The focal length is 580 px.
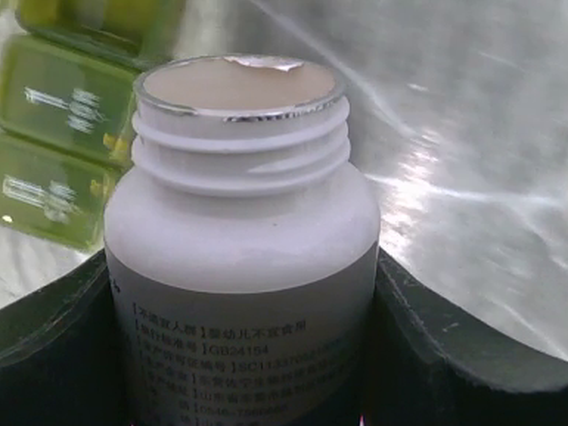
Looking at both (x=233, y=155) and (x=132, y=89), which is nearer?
(x=233, y=155)

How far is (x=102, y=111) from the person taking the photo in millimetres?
164

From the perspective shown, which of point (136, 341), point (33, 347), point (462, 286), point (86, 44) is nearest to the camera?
point (33, 347)

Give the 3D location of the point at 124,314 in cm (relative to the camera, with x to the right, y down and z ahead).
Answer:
(-2.7, 1.7, 9.9)

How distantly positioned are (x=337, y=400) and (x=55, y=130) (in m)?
0.11

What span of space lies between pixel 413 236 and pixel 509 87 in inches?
2.28

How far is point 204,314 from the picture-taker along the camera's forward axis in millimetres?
87

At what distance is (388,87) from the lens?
7.21 inches

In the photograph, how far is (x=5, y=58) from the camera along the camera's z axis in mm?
159

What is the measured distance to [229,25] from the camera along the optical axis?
17.8 centimetres

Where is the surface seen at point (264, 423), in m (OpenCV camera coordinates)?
(-0.003, 0.035, 0.098)

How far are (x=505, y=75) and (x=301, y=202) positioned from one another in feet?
0.40

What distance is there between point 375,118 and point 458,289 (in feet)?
0.23

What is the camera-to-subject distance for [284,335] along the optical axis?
0.297 ft

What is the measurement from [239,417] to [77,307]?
3.2 cm

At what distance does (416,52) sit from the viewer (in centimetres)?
17.9

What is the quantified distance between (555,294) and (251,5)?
14.4cm

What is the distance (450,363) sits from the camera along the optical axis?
72 mm

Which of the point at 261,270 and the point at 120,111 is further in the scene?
the point at 120,111

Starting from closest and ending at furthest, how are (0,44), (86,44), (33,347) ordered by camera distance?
1. (33,347)
2. (86,44)
3. (0,44)

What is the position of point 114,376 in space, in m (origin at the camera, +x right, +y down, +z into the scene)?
(-0.032, 0.031, 0.111)

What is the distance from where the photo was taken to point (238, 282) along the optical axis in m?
0.09

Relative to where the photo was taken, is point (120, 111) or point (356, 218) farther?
point (120, 111)
